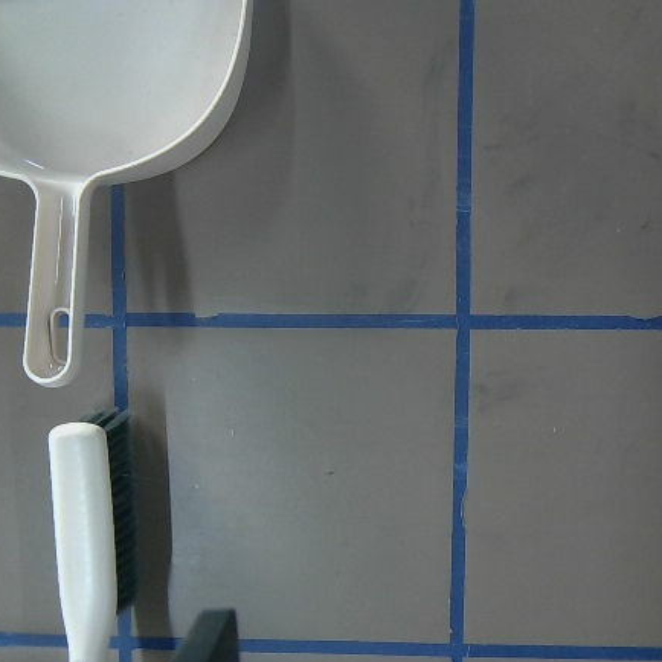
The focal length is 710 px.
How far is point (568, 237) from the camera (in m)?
0.486
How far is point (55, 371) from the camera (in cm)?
44.6
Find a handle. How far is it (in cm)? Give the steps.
Position in the image: (57, 278)
Opposite edges: (29, 283), (84, 287)
Span in the image = √((84 - 29)² + (287 - 283)²) = 55 px
Physical span ≈ 3.5 cm
Distance from the camera = focal length × physical span / span in the image = 710 × 3.5 / 55 = 45.2 cm
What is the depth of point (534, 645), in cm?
51.1
